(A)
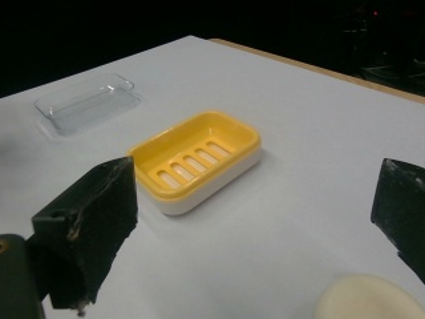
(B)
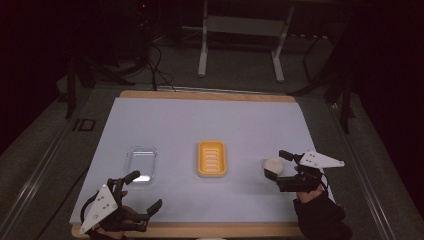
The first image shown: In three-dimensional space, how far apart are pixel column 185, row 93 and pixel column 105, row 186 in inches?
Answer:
16.6 inches.
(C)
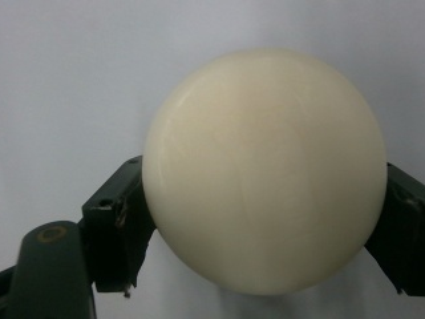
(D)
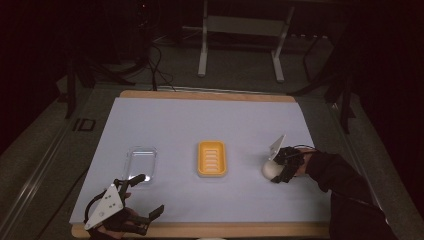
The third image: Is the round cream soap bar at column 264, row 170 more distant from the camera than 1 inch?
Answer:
Yes.
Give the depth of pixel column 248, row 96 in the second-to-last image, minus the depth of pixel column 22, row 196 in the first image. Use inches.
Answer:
-10.4 inches.
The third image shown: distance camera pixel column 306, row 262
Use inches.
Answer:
2.4 inches.
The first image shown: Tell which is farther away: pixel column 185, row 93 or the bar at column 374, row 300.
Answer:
Pixel column 185, row 93.
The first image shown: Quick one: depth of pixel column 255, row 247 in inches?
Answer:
9.6 inches.
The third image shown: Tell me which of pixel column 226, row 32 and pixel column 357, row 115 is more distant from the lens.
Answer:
Pixel column 226, row 32.
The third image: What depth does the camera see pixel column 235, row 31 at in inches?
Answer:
4.2 inches.
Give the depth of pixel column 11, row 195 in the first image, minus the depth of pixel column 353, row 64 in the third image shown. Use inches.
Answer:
8.8 inches.
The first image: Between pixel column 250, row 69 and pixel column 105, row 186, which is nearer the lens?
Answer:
Pixel column 105, row 186.
